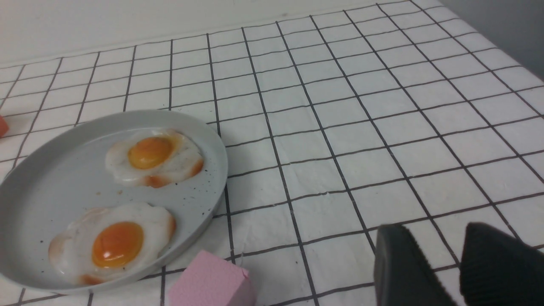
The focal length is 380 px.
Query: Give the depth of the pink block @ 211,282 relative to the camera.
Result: Approximately 21.8 centimeters.
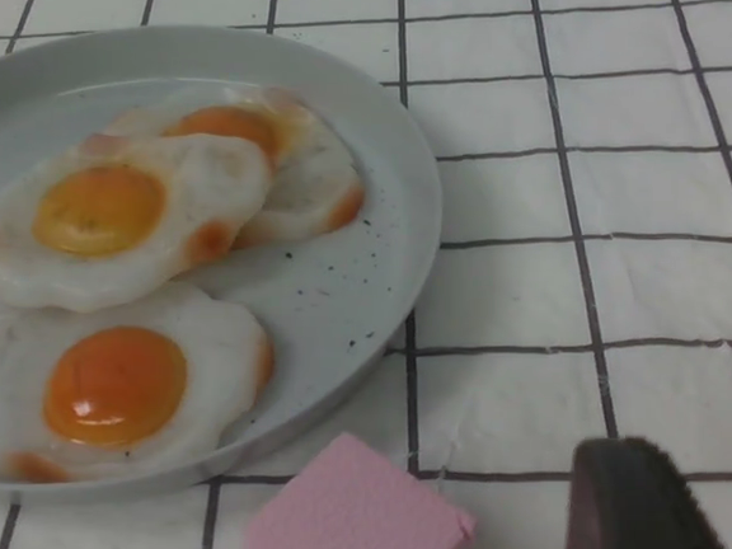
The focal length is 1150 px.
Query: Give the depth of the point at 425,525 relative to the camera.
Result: Approximately 22.9 centimeters.
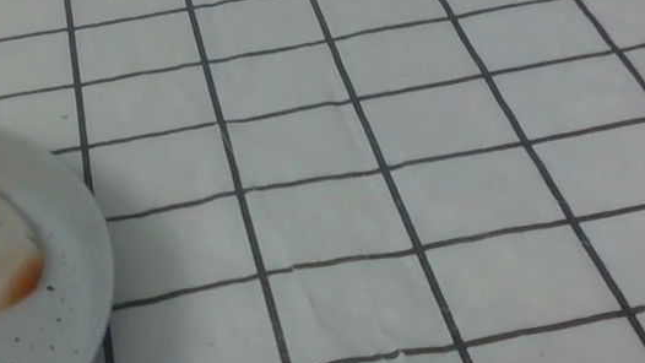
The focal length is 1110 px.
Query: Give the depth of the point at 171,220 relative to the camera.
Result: Approximately 34.9 centimeters.
